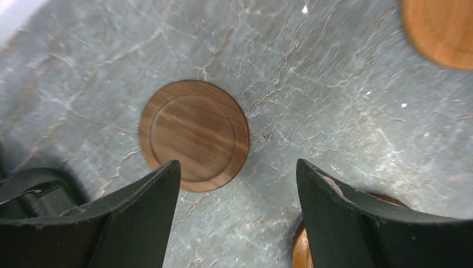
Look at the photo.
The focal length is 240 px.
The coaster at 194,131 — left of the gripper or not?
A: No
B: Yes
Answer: B
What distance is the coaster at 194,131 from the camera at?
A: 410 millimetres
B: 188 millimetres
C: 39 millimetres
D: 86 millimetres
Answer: B
